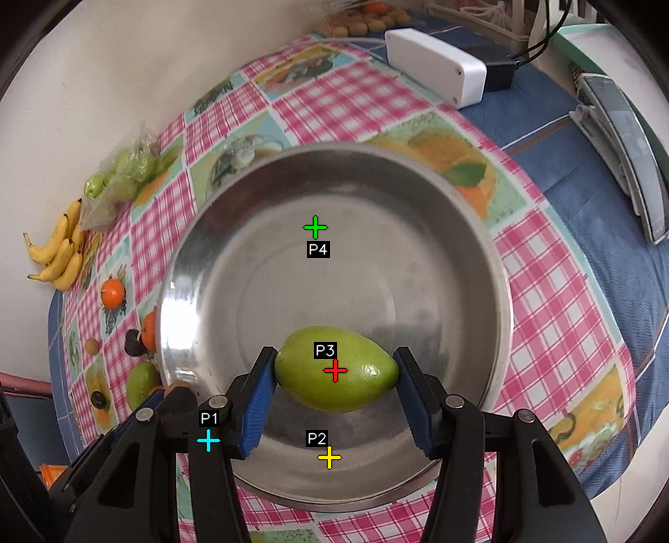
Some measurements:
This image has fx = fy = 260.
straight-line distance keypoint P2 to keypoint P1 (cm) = 10.9
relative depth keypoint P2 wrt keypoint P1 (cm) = 8.2
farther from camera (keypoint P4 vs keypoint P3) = keypoint P4
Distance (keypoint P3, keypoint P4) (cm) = 11.1
